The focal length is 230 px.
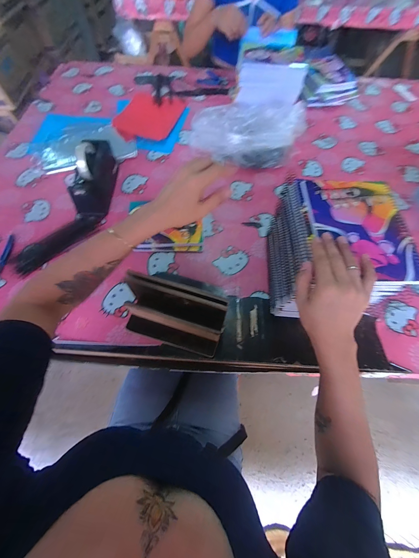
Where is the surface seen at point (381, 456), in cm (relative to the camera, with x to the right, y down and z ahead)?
(87.8, 90.8, 116.3)

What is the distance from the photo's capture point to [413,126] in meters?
0.878

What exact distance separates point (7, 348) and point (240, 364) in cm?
38.2

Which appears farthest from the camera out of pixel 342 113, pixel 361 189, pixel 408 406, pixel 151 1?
pixel 151 1

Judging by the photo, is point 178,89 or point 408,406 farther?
point 408,406

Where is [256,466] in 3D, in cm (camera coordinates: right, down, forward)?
(23.4, 93.9, 114.0)

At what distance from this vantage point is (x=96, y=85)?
96.2 cm

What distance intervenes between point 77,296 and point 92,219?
36.5 cm

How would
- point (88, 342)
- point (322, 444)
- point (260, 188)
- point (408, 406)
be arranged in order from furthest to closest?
point (408, 406), point (260, 188), point (88, 342), point (322, 444)

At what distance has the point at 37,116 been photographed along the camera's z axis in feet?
2.791

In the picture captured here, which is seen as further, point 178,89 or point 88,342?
point 178,89

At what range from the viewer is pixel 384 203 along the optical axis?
0.378 metres

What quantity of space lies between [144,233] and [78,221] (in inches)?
14.77

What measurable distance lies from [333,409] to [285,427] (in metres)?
1.053

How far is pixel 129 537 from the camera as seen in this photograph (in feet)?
0.571

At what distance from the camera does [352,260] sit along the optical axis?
12.29 inches

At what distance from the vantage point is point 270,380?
1.230 meters

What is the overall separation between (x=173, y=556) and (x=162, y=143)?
3.053 feet

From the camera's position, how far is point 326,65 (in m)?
0.913

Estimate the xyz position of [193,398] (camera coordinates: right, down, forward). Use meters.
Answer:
(-0.043, 0.315, 0.600)

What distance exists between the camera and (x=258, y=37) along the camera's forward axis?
2.790 feet

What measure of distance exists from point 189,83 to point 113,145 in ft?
1.713

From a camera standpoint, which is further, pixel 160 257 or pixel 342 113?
pixel 342 113
